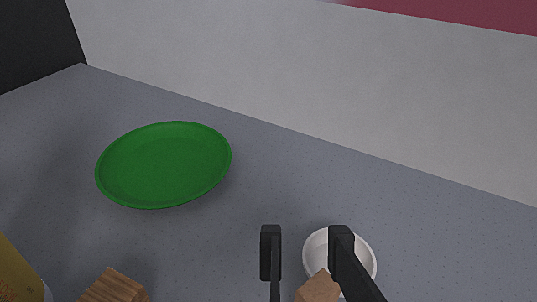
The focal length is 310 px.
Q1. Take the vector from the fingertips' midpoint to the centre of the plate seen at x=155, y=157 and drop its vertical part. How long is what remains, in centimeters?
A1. Approximately 20.0 cm

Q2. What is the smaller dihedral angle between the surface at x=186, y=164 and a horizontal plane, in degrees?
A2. Approximately 0 deg

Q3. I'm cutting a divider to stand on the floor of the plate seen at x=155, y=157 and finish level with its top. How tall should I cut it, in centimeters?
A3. Approximately 1.1 cm

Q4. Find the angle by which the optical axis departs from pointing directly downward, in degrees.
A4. Approximately 50 deg

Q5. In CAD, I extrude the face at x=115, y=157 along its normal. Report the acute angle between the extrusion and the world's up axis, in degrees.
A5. Approximately 32 deg

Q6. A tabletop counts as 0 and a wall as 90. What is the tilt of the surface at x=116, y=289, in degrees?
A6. Approximately 0 deg

